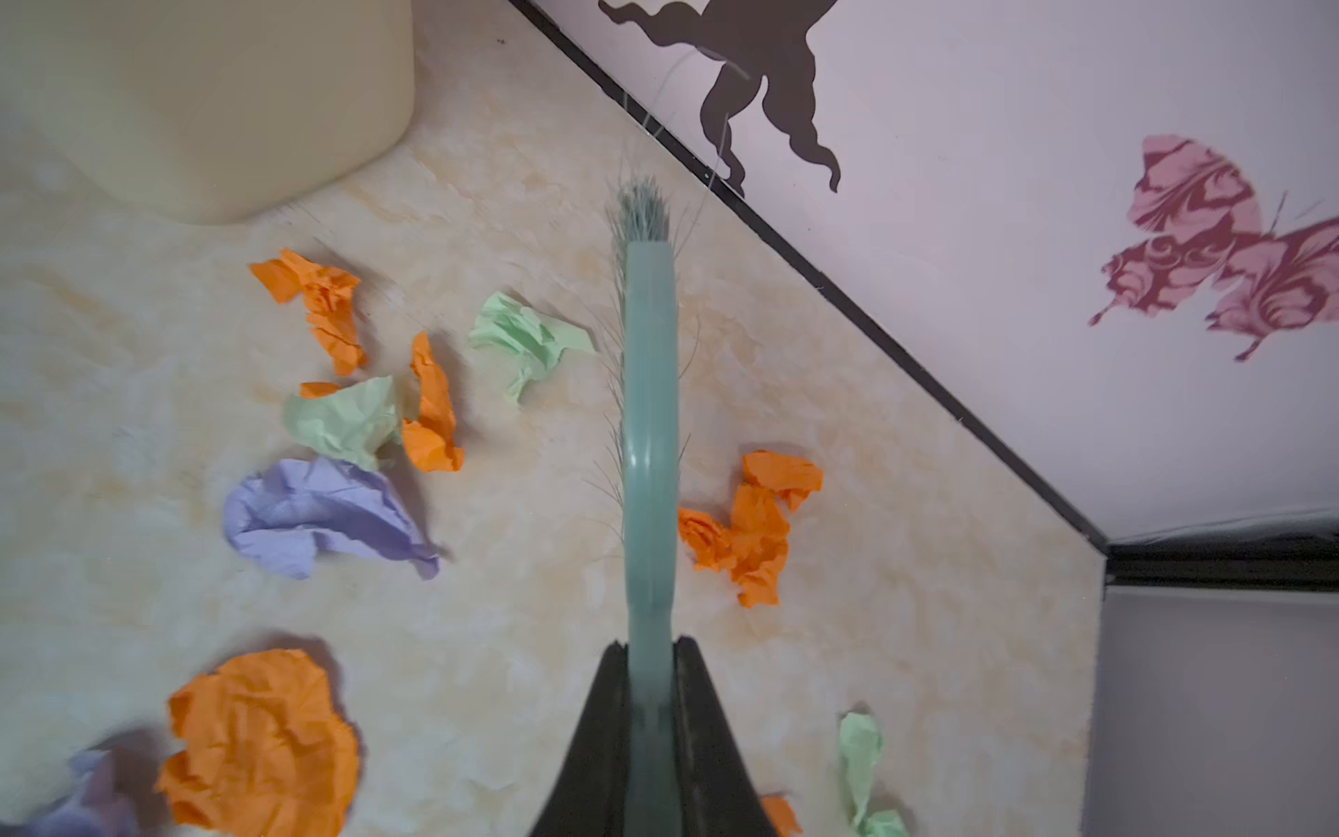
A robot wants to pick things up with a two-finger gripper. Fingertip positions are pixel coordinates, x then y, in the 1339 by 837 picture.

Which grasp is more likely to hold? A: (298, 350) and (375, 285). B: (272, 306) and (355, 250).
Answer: A

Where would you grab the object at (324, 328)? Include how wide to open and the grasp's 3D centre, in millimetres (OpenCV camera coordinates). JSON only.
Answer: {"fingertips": [[292, 331], [376, 281]], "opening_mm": 53, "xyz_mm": [-186, -51, 279]}

